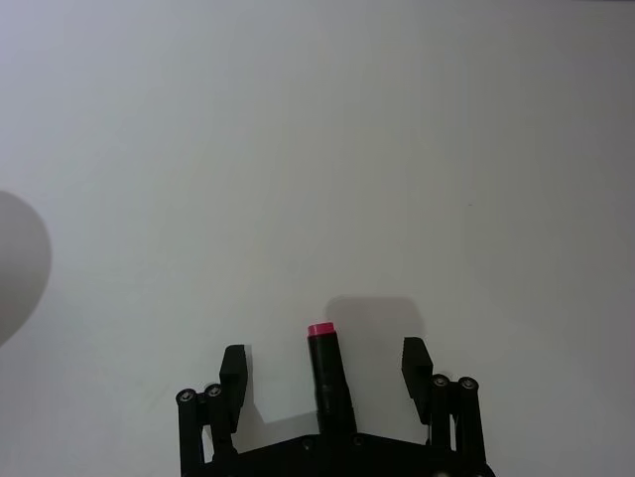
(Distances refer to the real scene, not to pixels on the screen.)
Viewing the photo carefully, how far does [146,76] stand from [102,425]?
7.94 inches

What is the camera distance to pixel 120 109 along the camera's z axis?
0.772 feet

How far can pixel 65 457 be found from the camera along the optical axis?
16.8cm

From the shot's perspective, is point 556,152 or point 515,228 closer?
point 515,228

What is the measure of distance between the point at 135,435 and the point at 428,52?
0.982 ft

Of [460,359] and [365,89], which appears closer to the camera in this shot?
[460,359]

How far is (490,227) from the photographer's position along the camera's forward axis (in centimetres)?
23.9

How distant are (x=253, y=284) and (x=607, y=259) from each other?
8.60 inches

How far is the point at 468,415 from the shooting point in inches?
5.35

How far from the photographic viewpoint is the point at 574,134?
27.4 cm

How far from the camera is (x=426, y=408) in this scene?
144 mm

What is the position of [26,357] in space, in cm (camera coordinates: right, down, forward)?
(-13.5, 5.5, 18.1)

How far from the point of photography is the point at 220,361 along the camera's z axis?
7.49 inches

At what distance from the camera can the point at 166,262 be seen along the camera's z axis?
0.671ft

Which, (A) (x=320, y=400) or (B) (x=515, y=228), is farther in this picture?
(B) (x=515, y=228)

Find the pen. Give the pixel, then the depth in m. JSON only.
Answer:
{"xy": [328, 376], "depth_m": 0.177}

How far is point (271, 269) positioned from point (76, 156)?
5.07 inches

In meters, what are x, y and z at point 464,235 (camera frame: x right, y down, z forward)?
(0.090, -0.002, 0.234)
